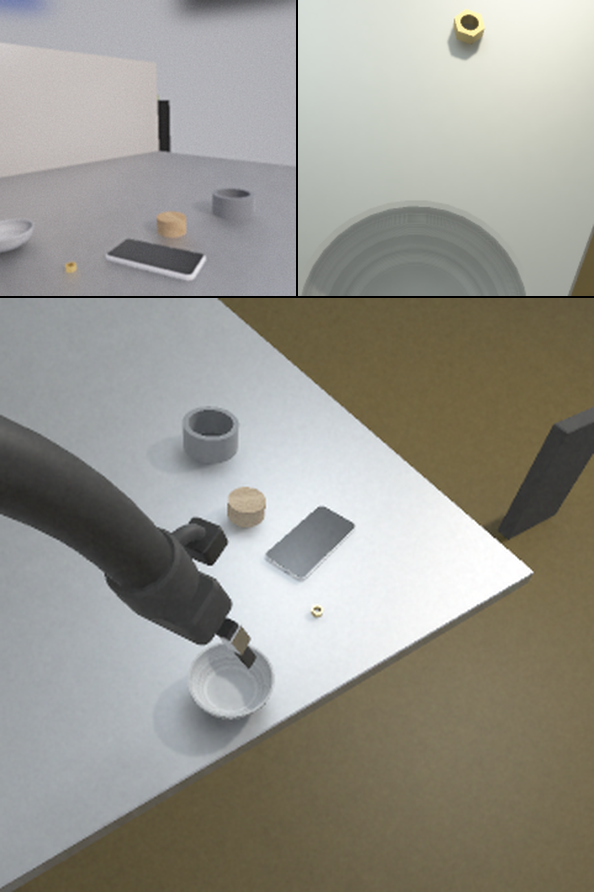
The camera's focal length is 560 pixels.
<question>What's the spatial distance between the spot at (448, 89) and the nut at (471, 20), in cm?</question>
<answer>4.7 centimetres</answer>
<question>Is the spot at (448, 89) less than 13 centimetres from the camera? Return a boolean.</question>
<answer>False</answer>
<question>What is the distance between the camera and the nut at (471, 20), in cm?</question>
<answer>34.0 centimetres</answer>
